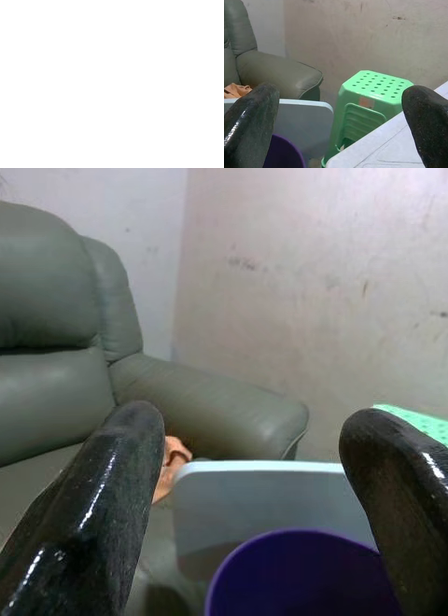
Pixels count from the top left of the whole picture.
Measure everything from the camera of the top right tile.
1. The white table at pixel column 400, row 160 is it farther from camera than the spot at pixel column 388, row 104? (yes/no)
no
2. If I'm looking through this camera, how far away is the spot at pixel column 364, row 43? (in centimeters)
Roughly 102.0 centimeters.
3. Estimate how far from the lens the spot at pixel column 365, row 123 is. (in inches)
Its depth is about 29.3 inches.
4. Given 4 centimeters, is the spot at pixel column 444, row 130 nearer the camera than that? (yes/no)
no
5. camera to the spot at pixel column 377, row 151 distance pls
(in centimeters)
It's 25.2 centimeters away.
